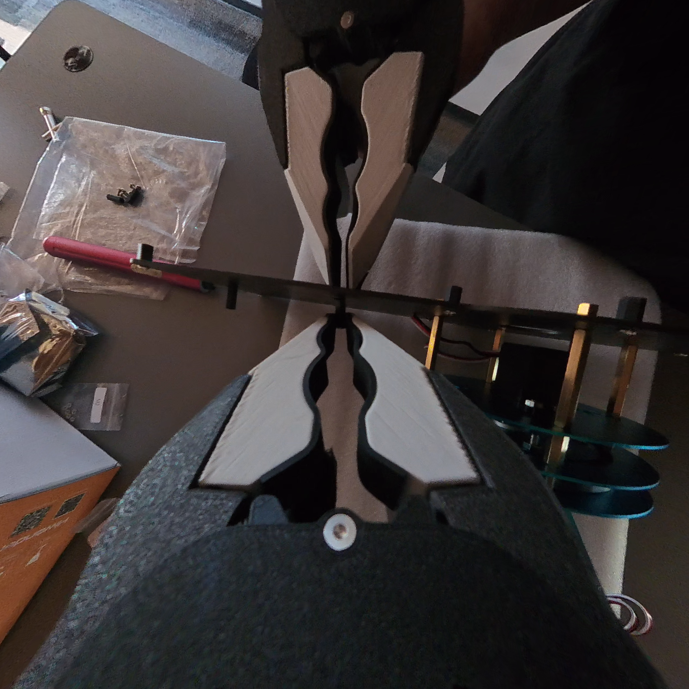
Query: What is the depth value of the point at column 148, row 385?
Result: 25.8 cm.
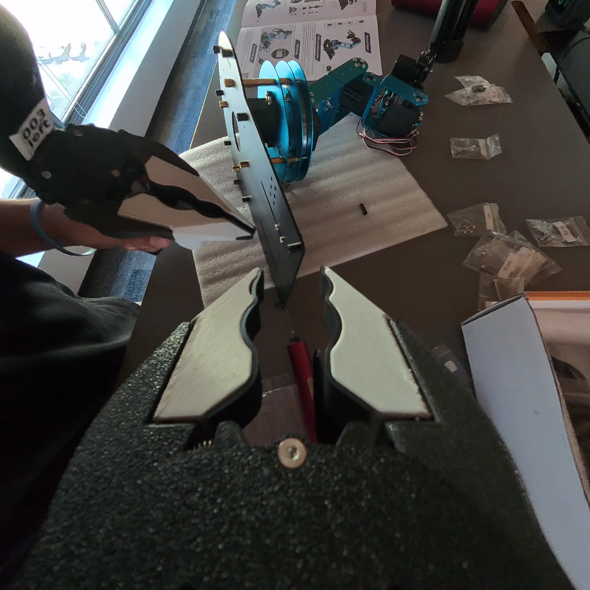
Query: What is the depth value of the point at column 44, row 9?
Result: 163.7 cm.
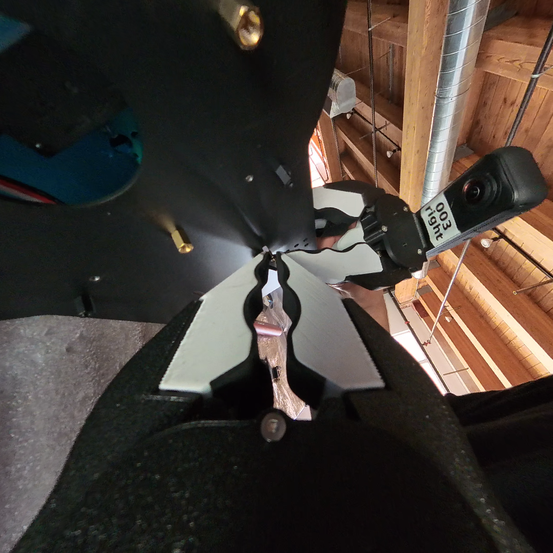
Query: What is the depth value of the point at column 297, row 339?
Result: 7.8 cm.
